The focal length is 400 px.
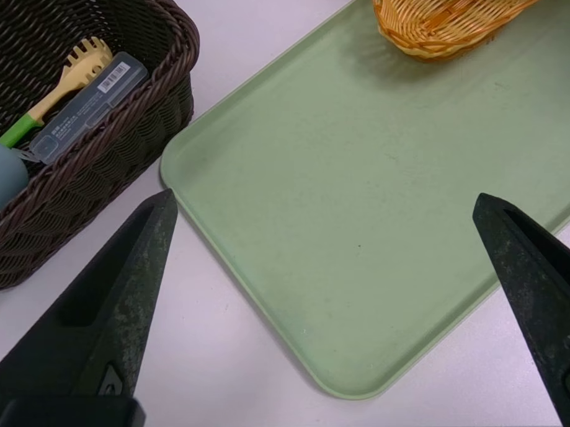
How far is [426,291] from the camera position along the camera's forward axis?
28.8cm

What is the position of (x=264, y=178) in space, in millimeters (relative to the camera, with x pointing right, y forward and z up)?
(-17, 345, 30)

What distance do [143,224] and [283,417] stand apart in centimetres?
22.9

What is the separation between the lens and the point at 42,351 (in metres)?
0.068

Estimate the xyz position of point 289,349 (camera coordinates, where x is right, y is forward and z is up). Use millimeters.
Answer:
(3, 294, -100)

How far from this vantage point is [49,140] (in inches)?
14.25

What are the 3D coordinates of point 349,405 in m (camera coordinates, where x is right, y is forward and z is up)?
(0.045, 0.273, -0.133)

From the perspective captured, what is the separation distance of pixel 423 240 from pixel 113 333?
10.40 inches

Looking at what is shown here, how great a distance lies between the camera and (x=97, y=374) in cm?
7.0

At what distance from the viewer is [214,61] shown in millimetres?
404

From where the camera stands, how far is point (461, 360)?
0.885 ft

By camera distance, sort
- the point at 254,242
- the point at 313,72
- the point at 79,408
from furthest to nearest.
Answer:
1. the point at 313,72
2. the point at 254,242
3. the point at 79,408

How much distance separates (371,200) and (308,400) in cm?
15.7

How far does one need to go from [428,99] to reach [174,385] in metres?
0.310

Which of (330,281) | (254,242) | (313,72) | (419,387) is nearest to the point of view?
(419,387)

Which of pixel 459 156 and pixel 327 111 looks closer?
pixel 459 156

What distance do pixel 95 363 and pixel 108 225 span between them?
317 millimetres

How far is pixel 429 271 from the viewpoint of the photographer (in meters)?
0.292

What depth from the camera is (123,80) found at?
0.370m

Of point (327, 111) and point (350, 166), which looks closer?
point (350, 166)

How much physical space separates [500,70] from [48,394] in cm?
38.6

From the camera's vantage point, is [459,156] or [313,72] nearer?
[459,156]

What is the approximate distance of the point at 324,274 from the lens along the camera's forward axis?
30.6cm
